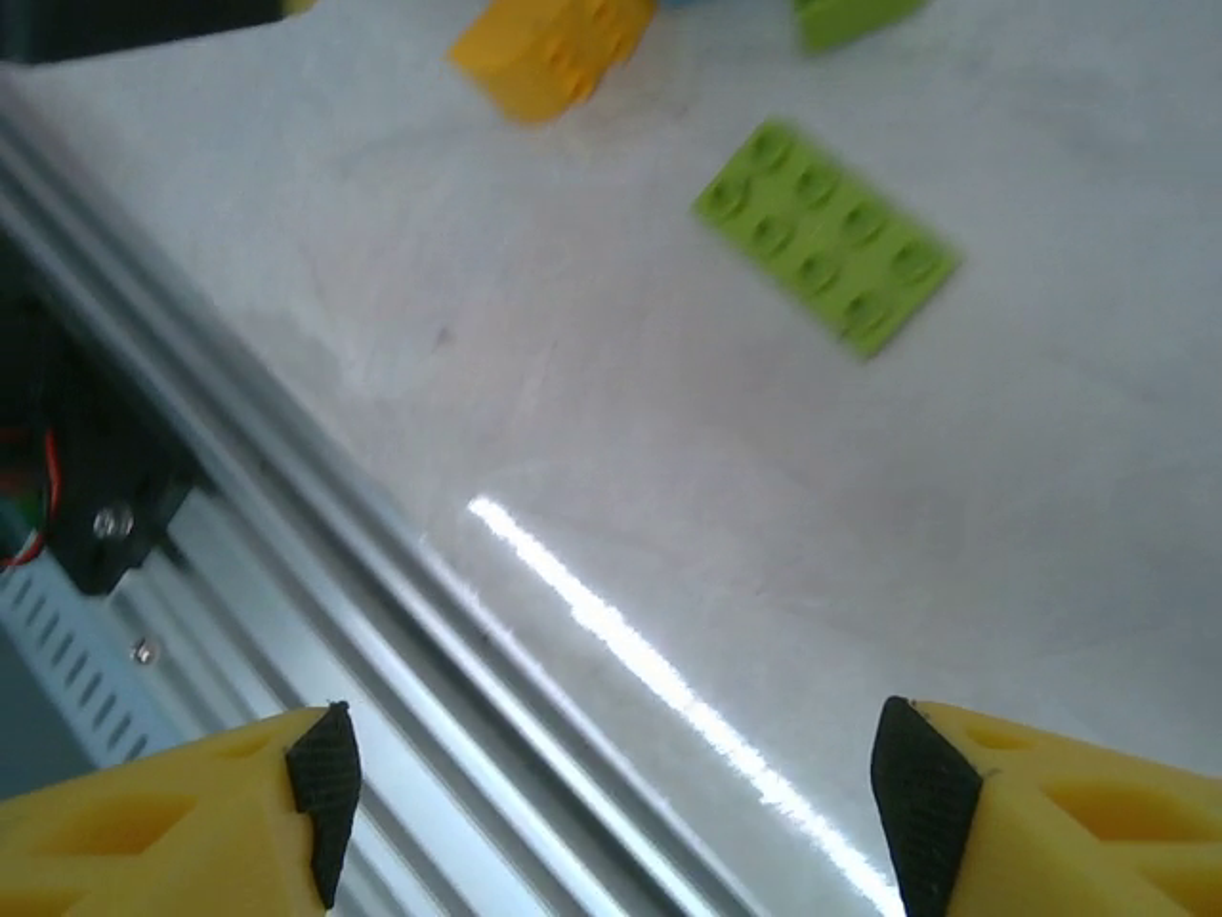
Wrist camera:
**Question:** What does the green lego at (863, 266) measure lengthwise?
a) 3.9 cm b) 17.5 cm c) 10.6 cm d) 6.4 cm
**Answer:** d) 6.4 cm

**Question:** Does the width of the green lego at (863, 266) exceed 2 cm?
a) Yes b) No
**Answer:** a) Yes

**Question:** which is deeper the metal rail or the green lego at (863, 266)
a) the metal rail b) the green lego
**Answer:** a) the metal rail

